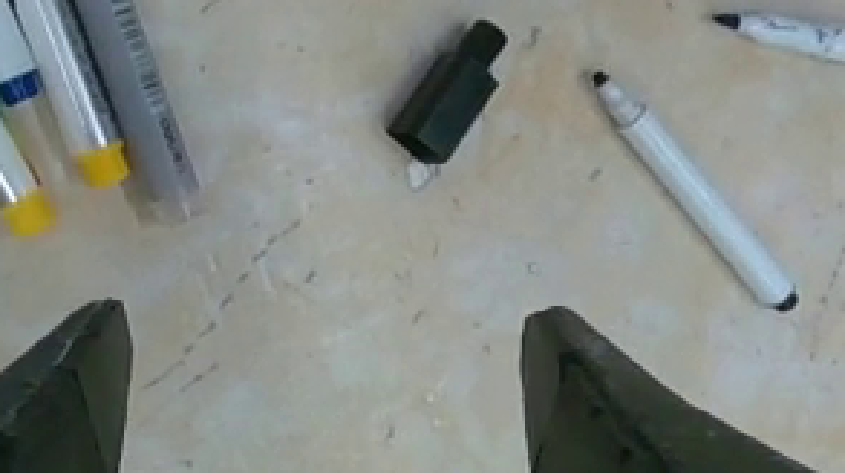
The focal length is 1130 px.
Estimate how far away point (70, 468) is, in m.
0.11
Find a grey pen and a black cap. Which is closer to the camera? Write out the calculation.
Grey pen: at (165, 174), depth ≈ 22.8 cm
Black cap: at (459, 87), depth ≈ 25.1 cm
Depths: 22.8 < 25.1
Answer: grey pen
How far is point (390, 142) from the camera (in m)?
0.26
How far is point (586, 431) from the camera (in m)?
0.11
